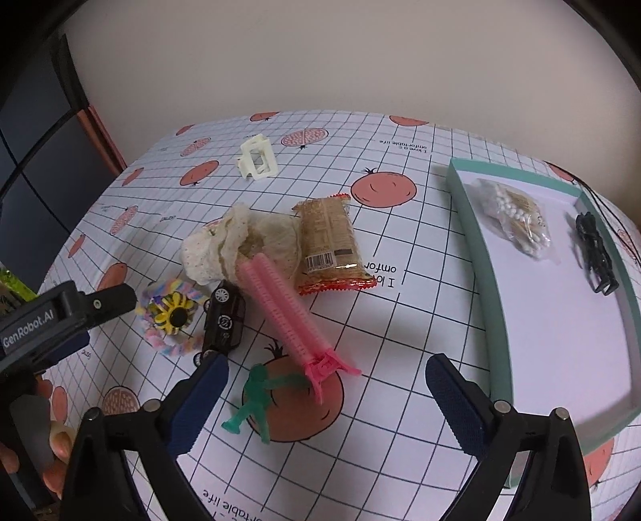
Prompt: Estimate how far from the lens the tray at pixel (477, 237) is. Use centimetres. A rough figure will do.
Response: Depth: 17cm.

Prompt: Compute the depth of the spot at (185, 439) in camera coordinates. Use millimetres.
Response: Roughly 61mm from the viewpoint.

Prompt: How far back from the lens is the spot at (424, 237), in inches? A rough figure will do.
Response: Somewhere near 8in.

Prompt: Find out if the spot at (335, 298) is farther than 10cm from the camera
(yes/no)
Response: Yes

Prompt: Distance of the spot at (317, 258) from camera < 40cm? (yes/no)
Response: Yes

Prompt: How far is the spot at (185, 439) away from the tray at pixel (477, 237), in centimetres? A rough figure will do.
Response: Roughly 22cm.

